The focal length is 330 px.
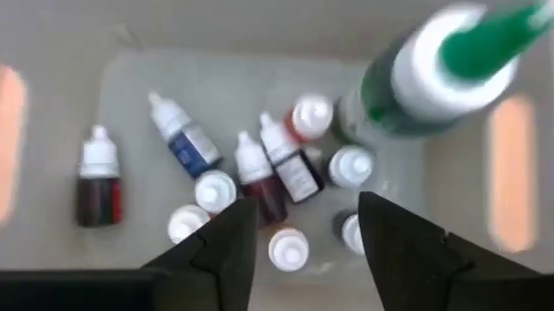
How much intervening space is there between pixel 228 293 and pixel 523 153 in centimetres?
19.2

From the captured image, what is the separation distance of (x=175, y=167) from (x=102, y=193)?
0.118 ft

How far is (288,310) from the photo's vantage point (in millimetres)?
166

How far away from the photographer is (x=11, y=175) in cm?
16.2

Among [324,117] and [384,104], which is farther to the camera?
[324,117]

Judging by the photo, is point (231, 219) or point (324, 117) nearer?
point (231, 219)

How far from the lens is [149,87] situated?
0.170m

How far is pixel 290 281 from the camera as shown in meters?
0.167

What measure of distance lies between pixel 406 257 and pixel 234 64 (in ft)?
0.440

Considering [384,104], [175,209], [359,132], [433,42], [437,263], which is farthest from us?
[175,209]

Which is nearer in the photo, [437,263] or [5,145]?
[437,263]

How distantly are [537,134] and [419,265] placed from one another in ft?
0.556

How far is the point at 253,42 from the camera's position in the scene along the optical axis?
0.575 feet

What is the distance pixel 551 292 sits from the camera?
4.0cm

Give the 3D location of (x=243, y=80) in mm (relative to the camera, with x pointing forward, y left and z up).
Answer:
(174, 18, 41)

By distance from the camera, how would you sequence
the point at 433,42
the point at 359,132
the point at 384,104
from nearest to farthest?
the point at 433,42, the point at 384,104, the point at 359,132

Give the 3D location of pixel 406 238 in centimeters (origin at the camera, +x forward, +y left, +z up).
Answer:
(7.4, -3.0, -1.9)

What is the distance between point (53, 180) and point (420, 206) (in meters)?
0.192

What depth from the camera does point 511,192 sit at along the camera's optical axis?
180 mm

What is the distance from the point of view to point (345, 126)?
153 mm

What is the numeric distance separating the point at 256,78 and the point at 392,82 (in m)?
0.093

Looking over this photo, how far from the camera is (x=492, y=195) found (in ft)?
0.587

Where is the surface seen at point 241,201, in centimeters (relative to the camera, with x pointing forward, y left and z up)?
(9.5, 1.0, -1.3)
